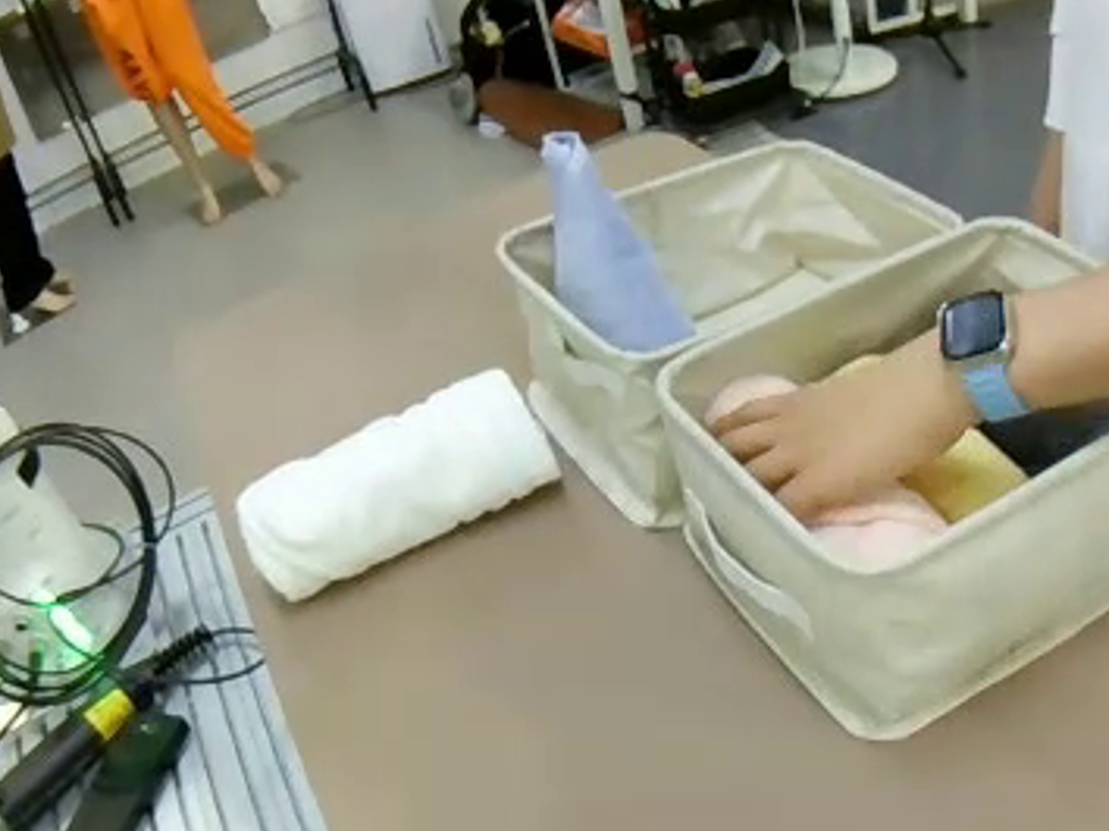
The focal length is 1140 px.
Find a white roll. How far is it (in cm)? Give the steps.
Position in the image: (462, 453)
Edge pixels: (248, 552), (532, 420)
Apparent size = sqrt((532 - 248)^2 + (552 - 420)^2) = 313 px
True size: about 21.0 cm
Distance = focal length * true size / apparent size = 1140 * 21.0 / 313 = 76.5 cm
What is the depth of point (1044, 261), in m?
0.69
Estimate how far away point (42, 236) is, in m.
3.79
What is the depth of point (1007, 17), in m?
3.62
